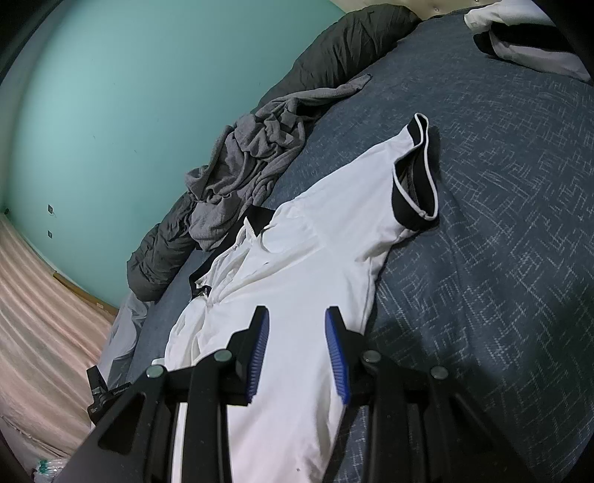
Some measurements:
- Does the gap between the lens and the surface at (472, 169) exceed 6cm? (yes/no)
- Yes
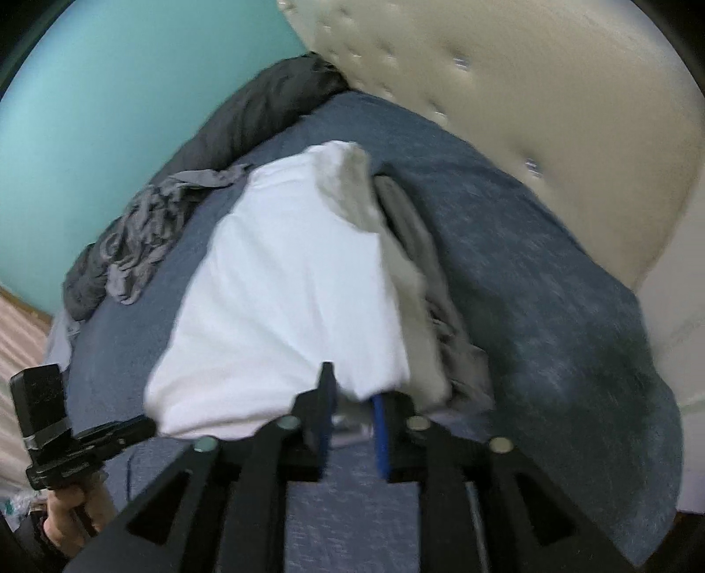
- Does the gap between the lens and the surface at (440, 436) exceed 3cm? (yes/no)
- Yes
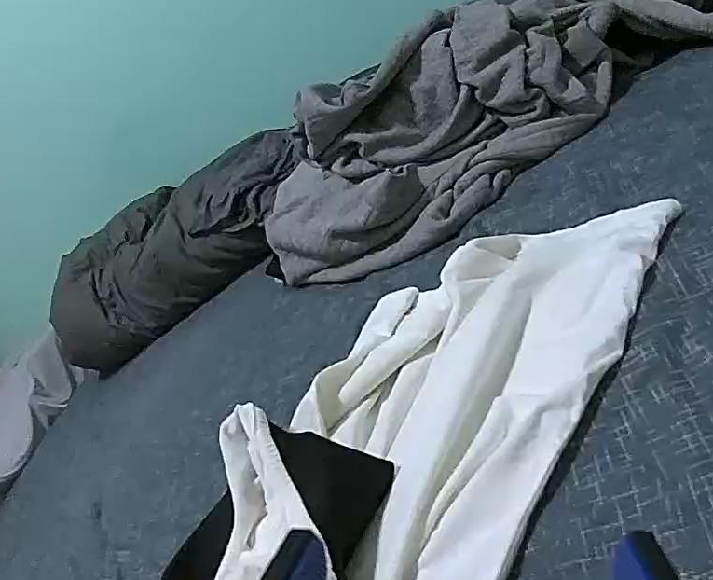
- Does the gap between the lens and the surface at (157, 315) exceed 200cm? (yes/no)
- No
